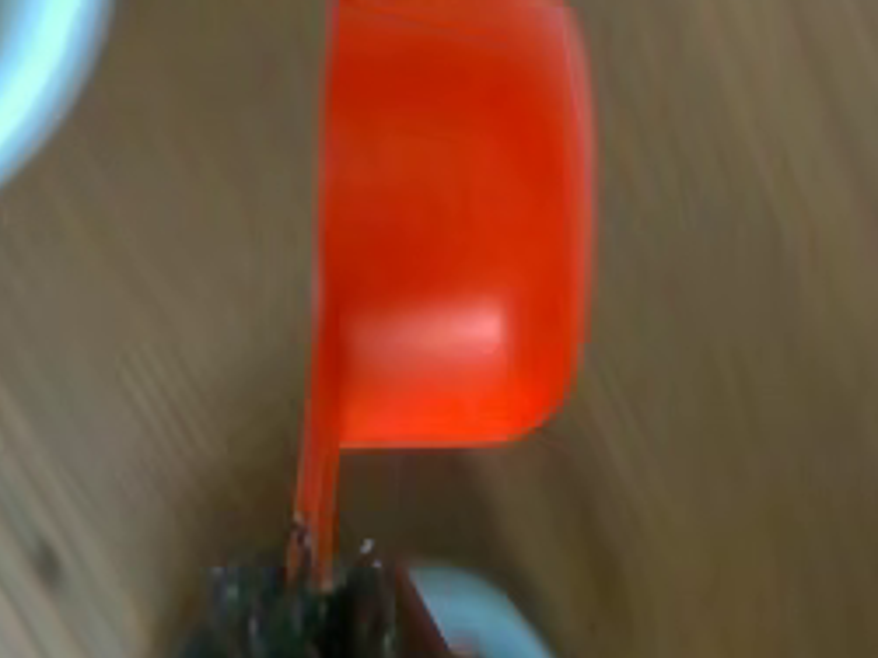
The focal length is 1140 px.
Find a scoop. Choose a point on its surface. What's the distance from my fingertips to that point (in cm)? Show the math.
Where the fingertips would meet: at (327, 605), depth ≈ 9.5 cm
Scoop: at (459, 148), depth ≈ 9.9 cm
Ahead = object depth − fingertip depth = 9.9 − 9.5 = 0.4 cm
Right of the fingertips ≈ 1.2 cm
Down from the fingertips ≈ -3.8 cm
Straight-line distance = √(ahead² + right² + down²) = √(0.4² + 1.2² + (-3.8)²) = 4.0 cm
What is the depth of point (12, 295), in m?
0.295
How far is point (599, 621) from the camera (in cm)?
38.3
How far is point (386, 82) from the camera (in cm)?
10.2
